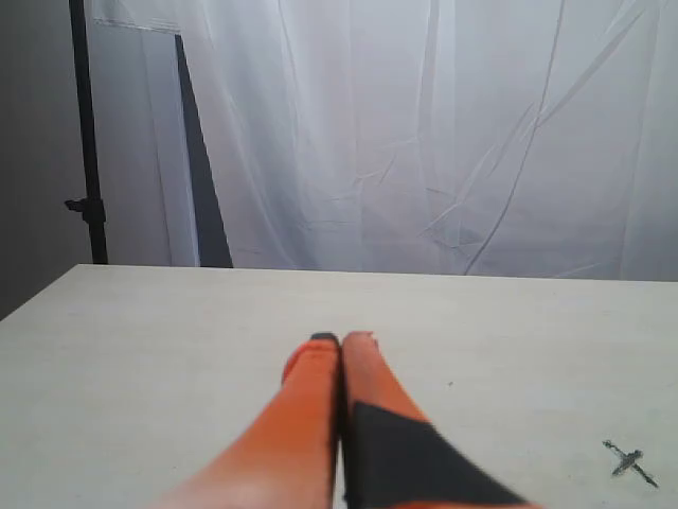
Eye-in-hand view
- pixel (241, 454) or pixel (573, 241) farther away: pixel (573, 241)
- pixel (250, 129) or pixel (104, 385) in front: pixel (104, 385)
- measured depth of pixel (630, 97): 74.1 cm
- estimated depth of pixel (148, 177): 106.3 cm
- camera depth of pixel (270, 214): 87.7 cm
